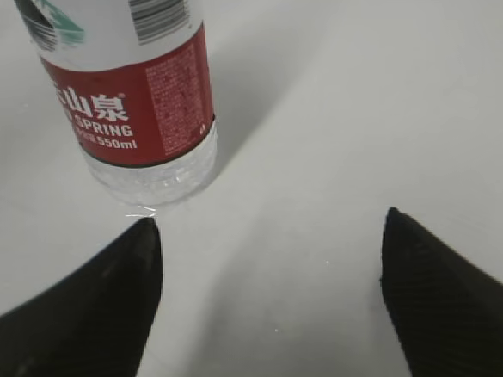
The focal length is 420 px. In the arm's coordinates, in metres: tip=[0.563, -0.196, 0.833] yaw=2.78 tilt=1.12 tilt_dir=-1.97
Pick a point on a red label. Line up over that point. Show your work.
Red label: at (144, 114)
Where the gripper would land: (259, 319)
Error right in the image ~ -0.048 m
Error up in the image ~ 0.058 m
Image right, in the arm's axes = (cos(yaw), sin(yaw)) = (cos(2.78), sin(2.78)) = (-0.935, 0.354)
Image up, in the arm's axes = (-sin(yaw), cos(yaw)) = (-0.354, -0.935)
Move = error right * image right + error up * image up = -0.048 * (-0.935, 0.354) + 0.058 * (-0.354, -0.935) = (0.024, -0.071) m
Goal = tip + move = (0.563, -0.196) + (0.024, -0.071) = (0.587, -0.267) m
Length of the move = sqrt(0.024**2 + (-0.071)**2) = 0.075 m
Lined up to begin with (within 0.02 m)? 0.075 >= 0.02, so no
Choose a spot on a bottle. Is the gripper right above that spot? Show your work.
Bottle: at (115, 28)
Where the gripper would land: (259, 319)
Error right in the image ~ -0.051 m
Error up in the image ~ 0.060 m
Image right, in the arm's axes = (cos(yaw), sin(yaw)) = (cos(2.78), sin(2.78)) = (-0.935, 0.354)
Image up, in the arm's axes = (-sin(yaw), cos(yaw)) = (-0.354, -0.935)
Move = error right * image right + error up * image up = -0.051 * (-0.935, 0.354) + 0.060 * (-0.354, -0.935) = (0.026, -0.074) m
Goal = tip + move = (0.563, -0.196) + (0.026, -0.074) = (0.589, -0.270) m
Length of the move = sqrt(0.026**2 + (-0.074)**2) = 0.078 m
Lined up (within 0.02 m)? 0.078 >= 0.02, so no
